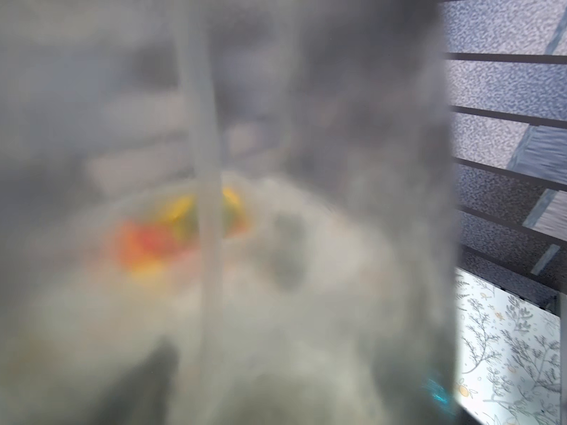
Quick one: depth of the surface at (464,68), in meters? 0.47 m
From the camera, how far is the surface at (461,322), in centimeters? 43 cm
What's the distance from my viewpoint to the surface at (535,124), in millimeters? 433 mm
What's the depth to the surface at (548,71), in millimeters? 402 mm
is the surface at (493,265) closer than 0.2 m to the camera nope
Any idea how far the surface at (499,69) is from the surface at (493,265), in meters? 0.38 m
